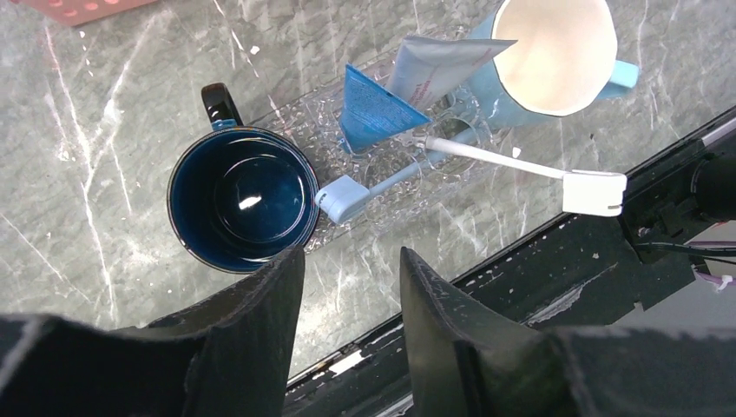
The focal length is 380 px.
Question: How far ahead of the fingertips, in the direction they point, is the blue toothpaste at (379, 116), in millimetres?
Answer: I'd say 80 mm.

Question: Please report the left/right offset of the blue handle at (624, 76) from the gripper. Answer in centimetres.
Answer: Approximately 17.2 cm to the right.

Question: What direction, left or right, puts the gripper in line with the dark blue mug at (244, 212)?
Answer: Left.

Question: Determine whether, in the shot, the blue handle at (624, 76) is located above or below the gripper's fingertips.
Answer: In the shot, the blue handle at (624, 76) is above the gripper's fingertips.

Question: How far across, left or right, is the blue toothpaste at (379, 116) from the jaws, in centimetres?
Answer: It comes to 1.2 cm to the right.

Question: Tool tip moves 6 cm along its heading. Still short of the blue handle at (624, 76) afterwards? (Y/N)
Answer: Y

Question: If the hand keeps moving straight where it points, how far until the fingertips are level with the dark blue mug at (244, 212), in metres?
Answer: 0.105 m from the fingertips.

